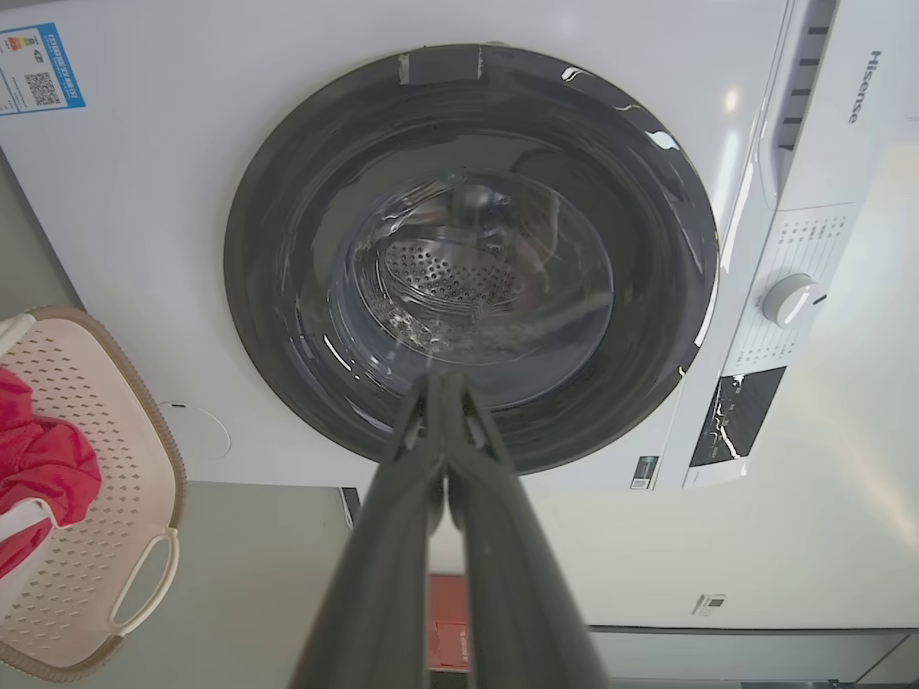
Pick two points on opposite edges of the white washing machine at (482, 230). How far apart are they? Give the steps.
Actual span ≈ 81.8 cm
Edges: (44, 230), (848, 230)
Span in the image = 848 - 44 = 804 px
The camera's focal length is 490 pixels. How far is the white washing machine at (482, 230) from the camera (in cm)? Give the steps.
Depth = focal length · actual span / span in the image = 490 · 81.8 / 804 = 49.9 cm
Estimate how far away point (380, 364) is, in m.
0.618
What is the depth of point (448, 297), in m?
0.586
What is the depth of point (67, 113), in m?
0.443
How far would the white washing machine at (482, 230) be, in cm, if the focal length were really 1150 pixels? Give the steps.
Depth = focal length · actual span / span in the image = 1150 · 81.8 / 804 = 117.0 cm
